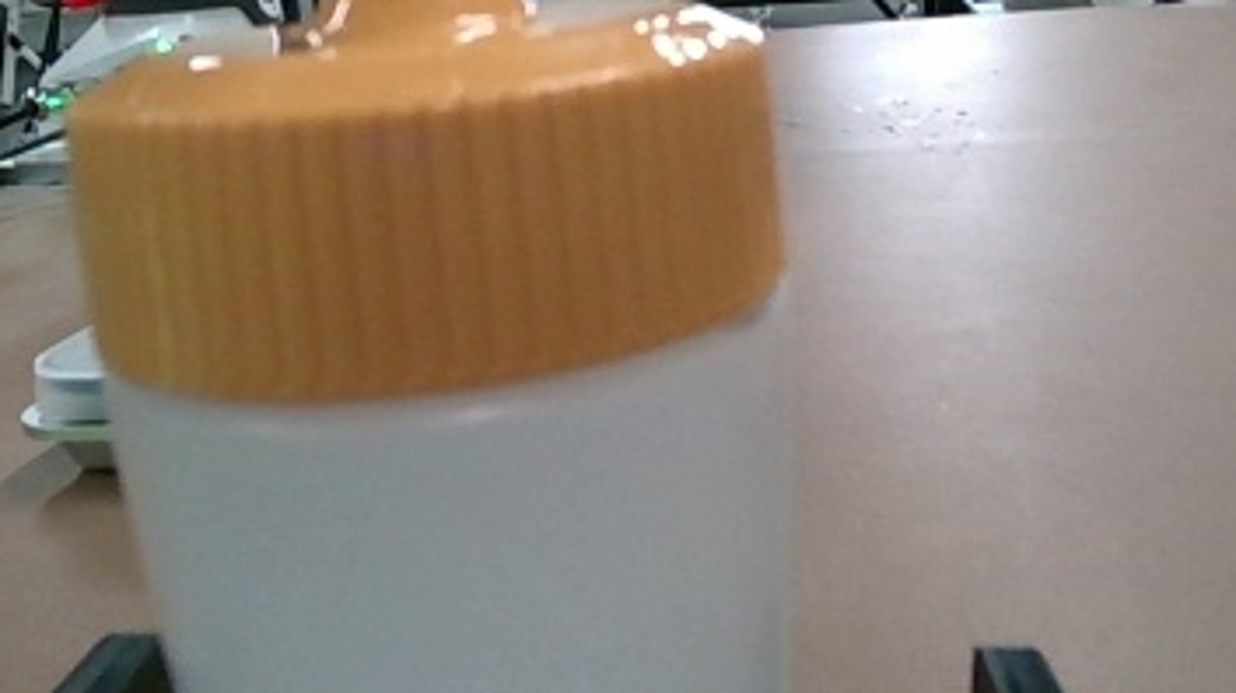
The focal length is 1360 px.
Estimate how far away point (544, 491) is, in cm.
8.6
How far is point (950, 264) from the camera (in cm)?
60.7
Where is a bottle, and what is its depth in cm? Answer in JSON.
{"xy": [435, 267], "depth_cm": 8.1}
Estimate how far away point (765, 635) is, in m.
0.104
